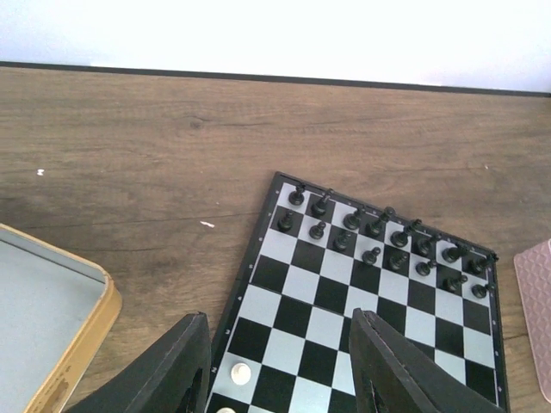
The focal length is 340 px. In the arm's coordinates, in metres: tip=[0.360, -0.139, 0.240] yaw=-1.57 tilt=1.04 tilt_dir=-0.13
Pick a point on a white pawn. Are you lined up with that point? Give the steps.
White pawn: at (239, 373)
Where the gripper would land if lowered vertically: (225, 397)
Offset right in the image ~ 0.010 m
Offset up in the image ~ 0.016 m
Image right, in the arm's axes = (cos(yaw), sin(yaw)) = (cos(-1.57), sin(-1.57)) = (0.001, -1.000)
Image up, in the arm's axes = (-sin(yaw), cos(yaw)) = (1.000, 0.001)
Move = offset right * image right + offset up * image up = 0.010 * (0.001, -1.000) + 0.016 * (1.000, 0.001) = (0.016, -0.010) m
New position = tip + move = (0.360, -0.139) + (0.016, -0.010) = (0.376, -0.149) m
Length of the move = sqrt(0.016**2 + (-0.010)**2) = 0.019 m
Lined up (within 0.02 m)? 0.019 < 0.02, so yes
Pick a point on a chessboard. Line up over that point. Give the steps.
Chessboard: at (328, 254)
Where the gripper would land if lowered vertically: (225, 397)
Offset right in the image ~ 0.096 m
Offset up in the image ~ 0.133 m
Image right, in the arm's axes = (cos(yaw), sin(yaw)) = (cos(-1.57), sin(-1.57)) = (0.001, -1.000)
Image up, in the arm's axes = (-sin(yaw), cos(yaw)) = (1.000, 0.001)
Move = offset right * image right + offset up * image up = 0.096 * (0.001, -1.000) + 0.133 * (1.000, 0.001) = (0.133, -0.096) m
New position = tip + move = (0.360, -0.139) + (0.133, -0.096) = (0.493, -0.235) m
Length of the move = sqrt(0.133**2 + (-0.096)**2) = 0.164 m
Lined up to begin with (within 0.02 m)? 0.164 >= 0.02, so no
